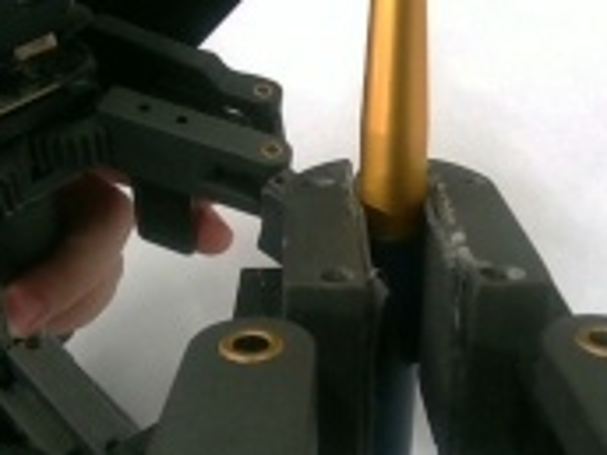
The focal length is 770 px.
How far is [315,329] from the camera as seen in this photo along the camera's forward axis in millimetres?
81

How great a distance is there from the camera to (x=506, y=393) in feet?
0.266

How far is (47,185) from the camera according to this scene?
20.1cm

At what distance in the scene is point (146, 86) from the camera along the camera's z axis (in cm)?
21.0

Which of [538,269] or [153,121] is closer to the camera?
[538,269]

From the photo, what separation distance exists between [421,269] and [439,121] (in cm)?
20.6

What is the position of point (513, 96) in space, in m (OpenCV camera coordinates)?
(0.077, -0.048, 0.280)

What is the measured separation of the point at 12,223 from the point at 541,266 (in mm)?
170

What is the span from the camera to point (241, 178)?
193 mm

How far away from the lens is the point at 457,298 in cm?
8.2

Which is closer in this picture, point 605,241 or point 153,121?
point 153,121

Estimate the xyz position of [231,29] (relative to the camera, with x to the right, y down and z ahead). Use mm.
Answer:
(-43, -118, 463)

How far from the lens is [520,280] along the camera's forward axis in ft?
0.259

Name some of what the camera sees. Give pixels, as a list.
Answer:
- pen (393, 54)

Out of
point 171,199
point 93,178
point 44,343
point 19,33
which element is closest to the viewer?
point 44,343

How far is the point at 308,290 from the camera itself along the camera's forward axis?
0.080 meters

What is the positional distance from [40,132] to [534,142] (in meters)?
0.159

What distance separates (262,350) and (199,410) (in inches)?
0.50
